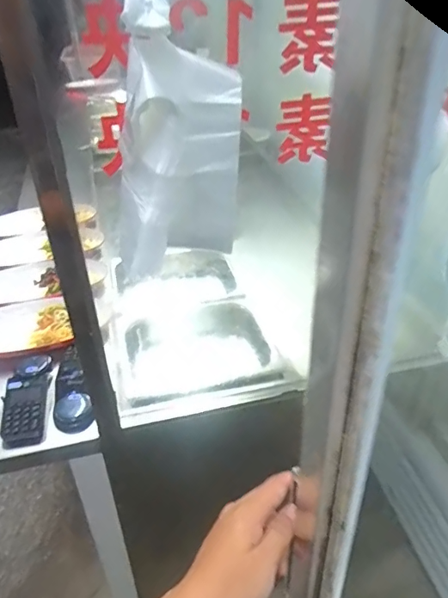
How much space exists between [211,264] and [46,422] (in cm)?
66.2

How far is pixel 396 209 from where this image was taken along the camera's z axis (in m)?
0.213

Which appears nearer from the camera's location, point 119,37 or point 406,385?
point 119,37

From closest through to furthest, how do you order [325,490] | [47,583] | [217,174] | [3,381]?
[325,490], [217,174], [3,381], [47,583]

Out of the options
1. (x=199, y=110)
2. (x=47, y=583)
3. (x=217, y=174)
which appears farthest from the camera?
(x=47, y=583)

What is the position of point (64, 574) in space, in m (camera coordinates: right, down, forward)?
(-0.455, 0.787, 1.404)

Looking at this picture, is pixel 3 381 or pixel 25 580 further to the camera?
pixel 25 580

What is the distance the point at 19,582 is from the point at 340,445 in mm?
1468

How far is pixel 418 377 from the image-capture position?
3.950ft

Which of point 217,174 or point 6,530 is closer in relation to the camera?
point 217,174

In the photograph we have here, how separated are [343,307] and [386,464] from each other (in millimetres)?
1161

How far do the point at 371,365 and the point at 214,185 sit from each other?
0.396 metres

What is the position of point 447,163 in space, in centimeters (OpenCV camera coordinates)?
(32.3, -19.5, 70.8)

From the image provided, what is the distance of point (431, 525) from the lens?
1204 millimetres

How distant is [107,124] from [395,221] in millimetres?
446

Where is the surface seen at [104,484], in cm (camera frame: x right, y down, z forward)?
(-22.4, 34.7, 91.7)

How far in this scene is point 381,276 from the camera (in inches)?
9.10

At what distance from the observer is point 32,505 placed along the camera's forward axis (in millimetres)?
1592

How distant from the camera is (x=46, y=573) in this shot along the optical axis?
1.415 m

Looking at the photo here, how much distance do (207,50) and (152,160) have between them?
14.7 cm

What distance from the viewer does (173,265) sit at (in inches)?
51.16

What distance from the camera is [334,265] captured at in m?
0.261

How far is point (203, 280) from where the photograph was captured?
54.47 inches
